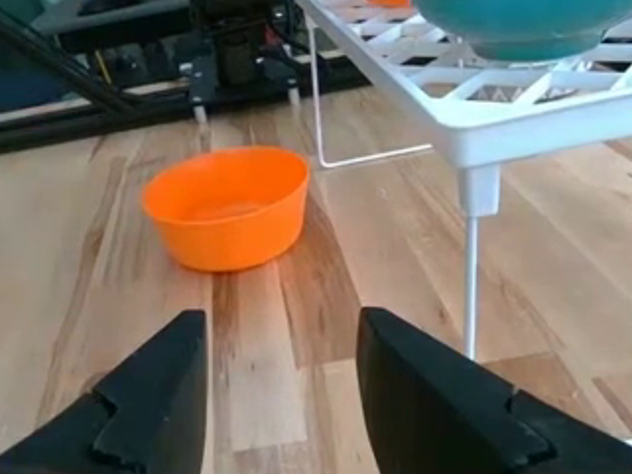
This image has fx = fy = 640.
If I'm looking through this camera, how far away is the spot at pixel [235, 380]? 13.3 in.
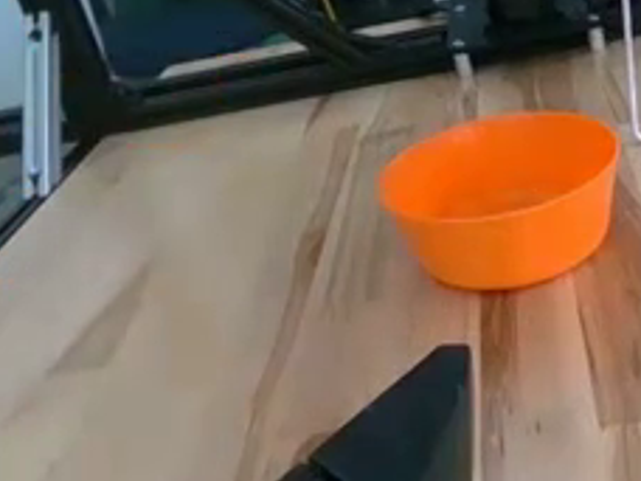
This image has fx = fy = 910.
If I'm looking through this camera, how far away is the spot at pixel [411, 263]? 18.7 in.
